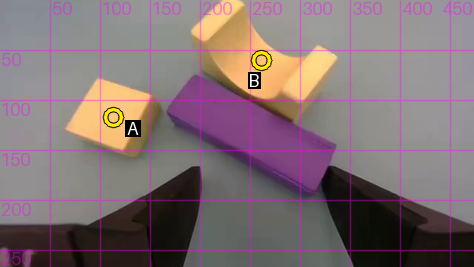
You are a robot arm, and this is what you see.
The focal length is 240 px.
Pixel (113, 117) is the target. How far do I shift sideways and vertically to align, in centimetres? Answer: 6.7 cm left, 2.5 cm up
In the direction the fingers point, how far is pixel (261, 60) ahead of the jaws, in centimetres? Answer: 2.8 cm
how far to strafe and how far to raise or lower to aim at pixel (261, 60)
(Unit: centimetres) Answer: 0.1 cm right, 4.8 cm up
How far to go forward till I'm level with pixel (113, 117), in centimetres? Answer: 0.9 cm
